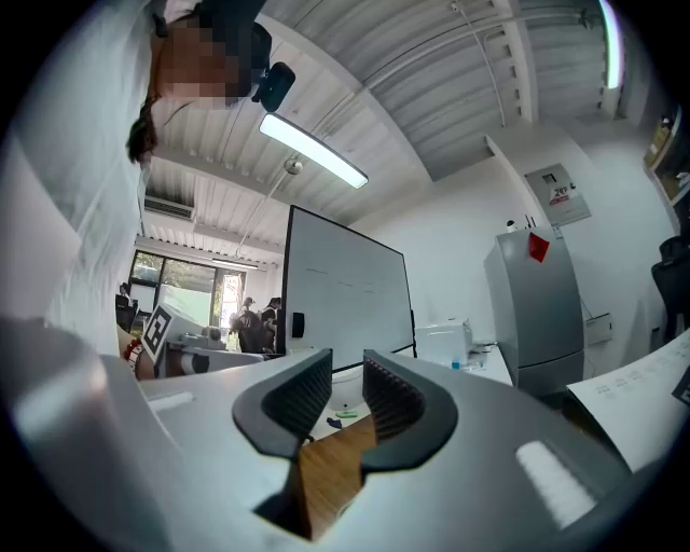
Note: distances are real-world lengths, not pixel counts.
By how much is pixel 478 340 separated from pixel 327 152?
224.6 cm

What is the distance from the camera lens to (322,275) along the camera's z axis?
2.906 feet

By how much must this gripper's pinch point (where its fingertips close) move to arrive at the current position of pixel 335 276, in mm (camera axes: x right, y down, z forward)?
(-59, -32, 839)

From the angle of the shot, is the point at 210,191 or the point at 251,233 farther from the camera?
the point at 251,233

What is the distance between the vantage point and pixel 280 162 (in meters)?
1.821

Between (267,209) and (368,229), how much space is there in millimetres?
1892

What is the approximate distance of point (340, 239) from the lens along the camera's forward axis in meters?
1.052

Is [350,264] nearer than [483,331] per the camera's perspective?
Yes

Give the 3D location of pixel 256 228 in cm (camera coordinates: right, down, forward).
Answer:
(-207.8, -102.7, 336.8)

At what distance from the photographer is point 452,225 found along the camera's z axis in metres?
1.618

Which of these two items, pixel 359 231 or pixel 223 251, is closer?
pixel 359 231

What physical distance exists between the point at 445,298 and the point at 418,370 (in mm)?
1788

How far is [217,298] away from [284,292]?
5.391 m

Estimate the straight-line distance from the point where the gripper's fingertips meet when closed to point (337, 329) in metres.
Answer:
0.794

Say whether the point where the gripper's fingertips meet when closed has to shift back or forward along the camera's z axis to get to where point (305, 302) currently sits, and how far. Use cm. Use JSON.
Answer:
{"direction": "forward", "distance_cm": 66.6}

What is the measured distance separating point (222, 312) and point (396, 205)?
18.381ft

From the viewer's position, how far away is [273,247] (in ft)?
13.913

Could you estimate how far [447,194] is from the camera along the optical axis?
170.0 cm

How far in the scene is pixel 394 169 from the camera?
1970 millimetres

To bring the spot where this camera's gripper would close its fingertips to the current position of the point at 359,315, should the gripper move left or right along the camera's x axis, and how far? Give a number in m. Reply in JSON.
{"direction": "right", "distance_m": 0.085}

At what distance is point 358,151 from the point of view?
1713mm

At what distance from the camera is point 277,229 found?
348.9cm

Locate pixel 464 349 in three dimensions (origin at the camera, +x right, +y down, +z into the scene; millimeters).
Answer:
(636, 419, 725)

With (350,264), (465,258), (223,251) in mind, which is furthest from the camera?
(223,251)

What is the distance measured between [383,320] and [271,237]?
3728 mm

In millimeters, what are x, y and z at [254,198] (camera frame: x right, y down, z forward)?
(-1621, -1305, 2501)

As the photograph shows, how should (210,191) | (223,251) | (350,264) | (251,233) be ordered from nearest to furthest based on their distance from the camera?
(350,264), (210,191), (251,233), (223,251)
